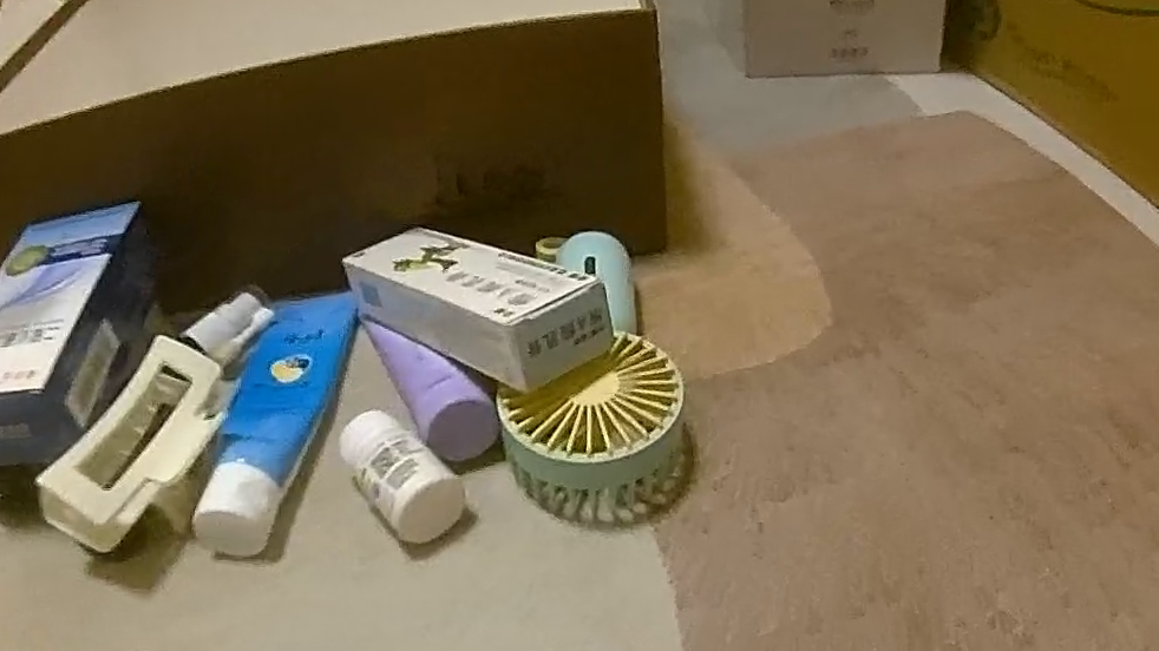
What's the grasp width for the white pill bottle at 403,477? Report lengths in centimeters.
About 2.8 cm
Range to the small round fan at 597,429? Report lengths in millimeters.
About 285 mm
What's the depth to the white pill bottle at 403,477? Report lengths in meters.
About 0.293 m
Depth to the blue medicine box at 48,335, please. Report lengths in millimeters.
About 308 mm
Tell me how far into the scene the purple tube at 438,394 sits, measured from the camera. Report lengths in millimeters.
About 310 mm
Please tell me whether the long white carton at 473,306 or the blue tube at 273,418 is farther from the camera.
The blue tube
